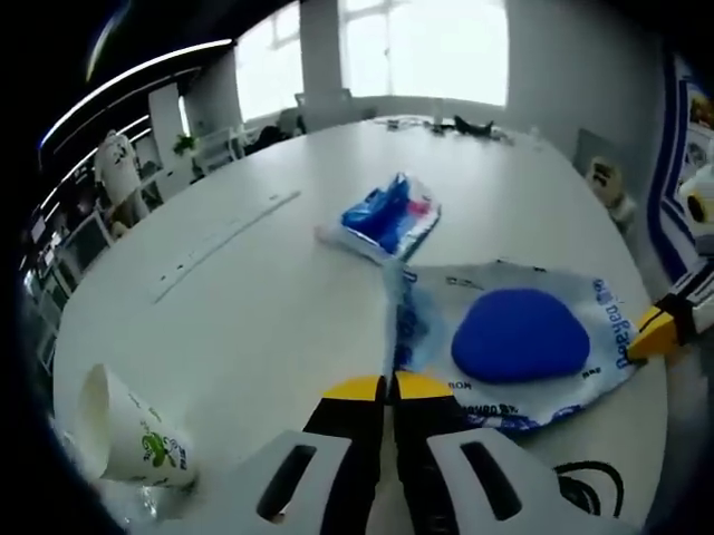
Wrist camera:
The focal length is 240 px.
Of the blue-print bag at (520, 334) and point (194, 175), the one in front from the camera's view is the blue-print bag at (520, 334).
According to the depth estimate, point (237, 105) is 267.9 centimetres from the camera.
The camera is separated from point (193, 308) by 19.2 centimetres.
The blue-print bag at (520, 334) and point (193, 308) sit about 29.5 centimetres from each other.
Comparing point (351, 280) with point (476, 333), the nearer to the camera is point (476, 333).
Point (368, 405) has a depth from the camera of 8.2 centimetres.
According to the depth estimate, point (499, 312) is 14.4 centimetres from the camera.
